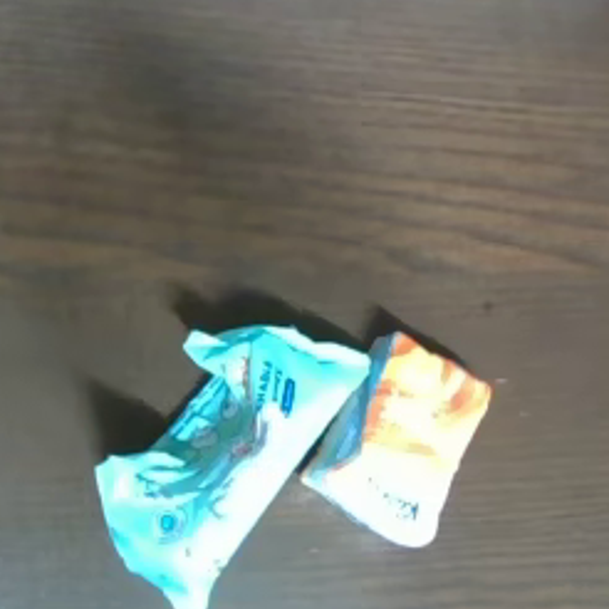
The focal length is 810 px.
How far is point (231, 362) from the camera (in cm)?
30.9
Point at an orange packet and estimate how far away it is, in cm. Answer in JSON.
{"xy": [404, 434], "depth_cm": 32.2}
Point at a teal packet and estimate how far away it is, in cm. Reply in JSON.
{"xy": [221, 461], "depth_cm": 30.0}
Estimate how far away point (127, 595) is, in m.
0.32
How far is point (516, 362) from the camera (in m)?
0.38
